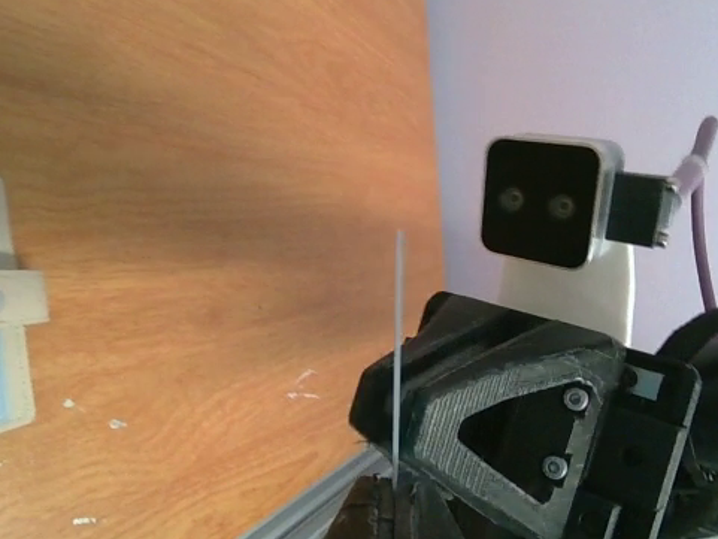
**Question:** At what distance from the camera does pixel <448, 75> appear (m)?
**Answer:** 0.805 meters

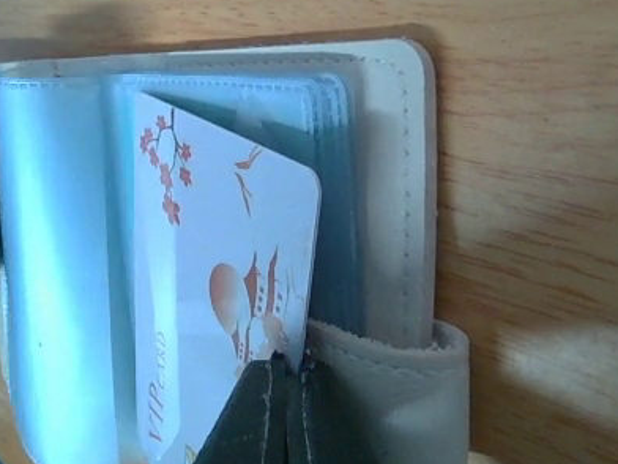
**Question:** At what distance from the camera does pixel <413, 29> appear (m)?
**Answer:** 0.084 meters

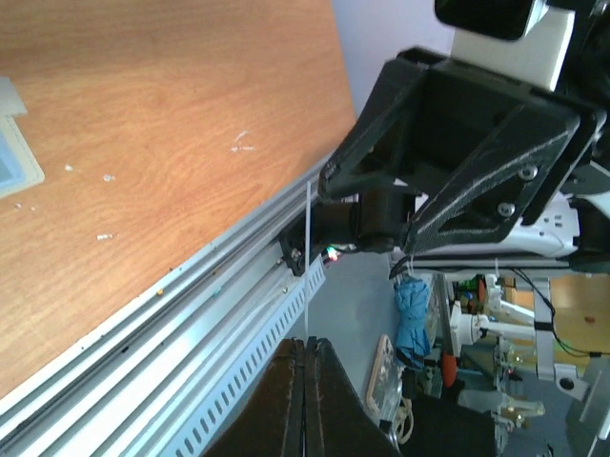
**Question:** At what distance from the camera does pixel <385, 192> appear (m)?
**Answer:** 0.479 meters

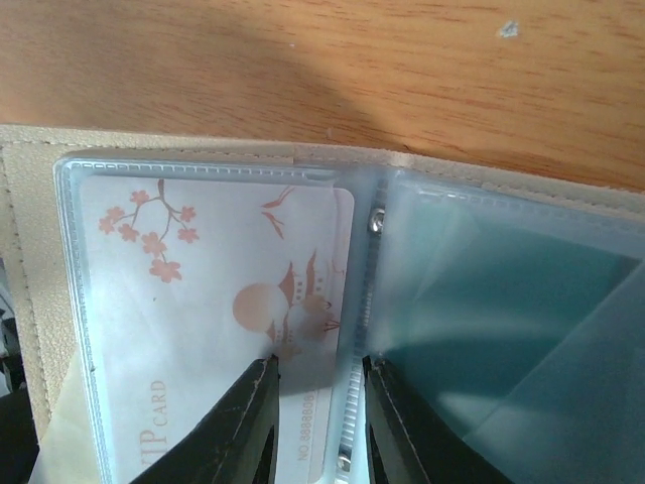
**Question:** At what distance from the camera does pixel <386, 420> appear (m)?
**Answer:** 0.071 meters

